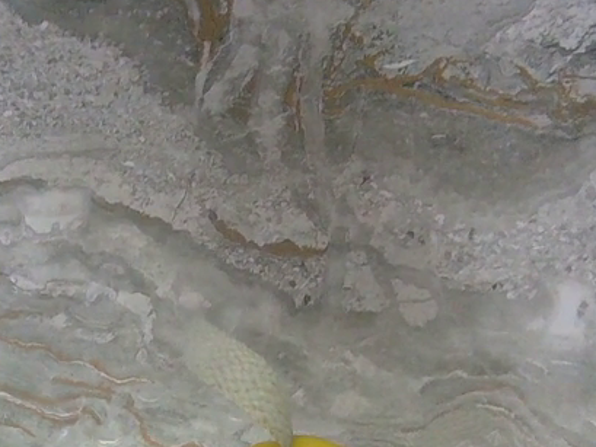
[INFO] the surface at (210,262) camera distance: 187 mm
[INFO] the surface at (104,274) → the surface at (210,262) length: 37 mm
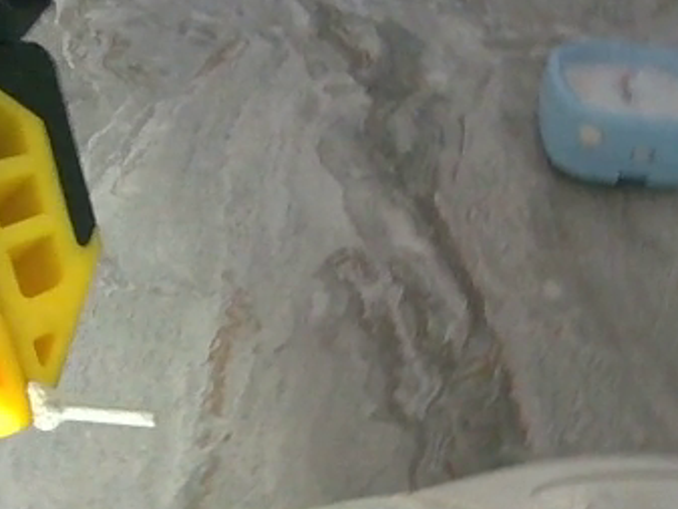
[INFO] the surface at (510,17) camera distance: 551 mm
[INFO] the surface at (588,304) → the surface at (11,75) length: 304 mm
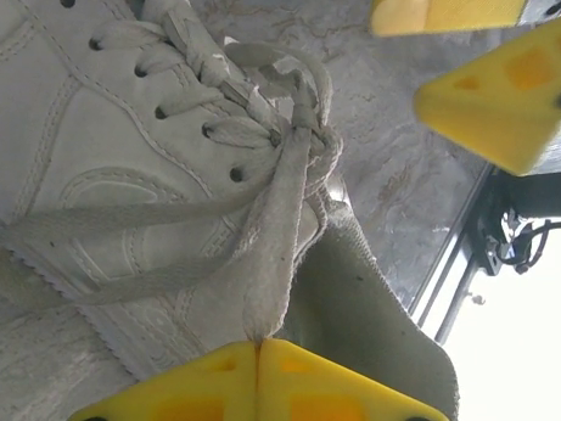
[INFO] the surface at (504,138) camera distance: 131 mm
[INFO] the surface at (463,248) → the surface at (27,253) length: 381 mm
